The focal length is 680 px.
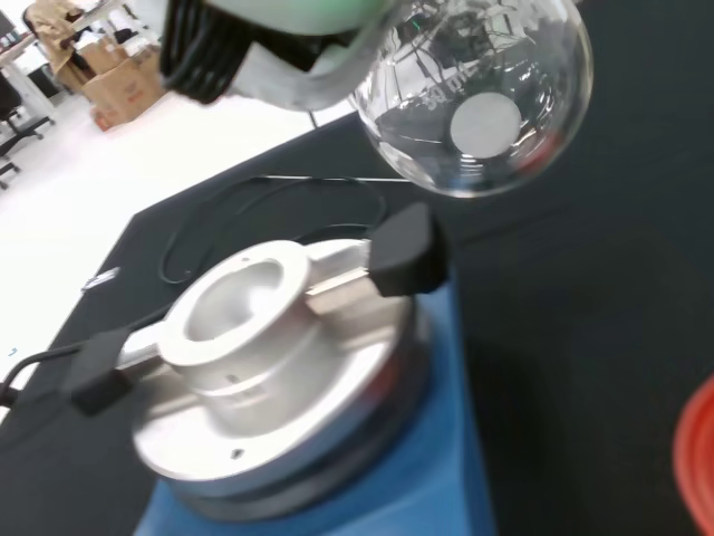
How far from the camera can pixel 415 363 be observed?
28.4 centimetres

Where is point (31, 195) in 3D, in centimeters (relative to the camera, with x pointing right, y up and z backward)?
(-242.1, 54.0, -507.4)

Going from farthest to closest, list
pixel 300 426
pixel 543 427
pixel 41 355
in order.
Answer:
pixel 41 355
pixel 543 427
pixel 300 426

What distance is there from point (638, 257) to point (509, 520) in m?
0.17

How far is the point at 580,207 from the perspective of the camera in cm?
44.0

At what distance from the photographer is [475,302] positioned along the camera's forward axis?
0.41 metres

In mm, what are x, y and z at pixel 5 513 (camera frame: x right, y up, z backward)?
(-252, -173, -486)

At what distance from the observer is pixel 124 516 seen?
419 millimetres

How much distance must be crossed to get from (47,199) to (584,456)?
5054mm

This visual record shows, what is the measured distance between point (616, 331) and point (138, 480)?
12.02 inches

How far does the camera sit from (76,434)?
522mm

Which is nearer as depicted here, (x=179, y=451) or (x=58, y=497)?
(x=179, y=451)

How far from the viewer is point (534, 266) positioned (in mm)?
415

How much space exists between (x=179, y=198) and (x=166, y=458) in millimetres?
600

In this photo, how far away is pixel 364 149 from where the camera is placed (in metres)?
0.68

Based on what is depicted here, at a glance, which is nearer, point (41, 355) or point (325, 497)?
point (325, 497)

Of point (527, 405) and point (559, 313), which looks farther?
point (559, 313)

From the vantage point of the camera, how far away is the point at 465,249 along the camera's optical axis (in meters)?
0.46

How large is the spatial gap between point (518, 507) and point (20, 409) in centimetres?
47.6

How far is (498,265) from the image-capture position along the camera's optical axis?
1.422 ft

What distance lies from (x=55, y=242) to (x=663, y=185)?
3.96 metres

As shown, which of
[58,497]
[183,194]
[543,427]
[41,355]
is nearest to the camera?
[543,427]

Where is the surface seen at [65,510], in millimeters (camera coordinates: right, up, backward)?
(-194, -160, -453)
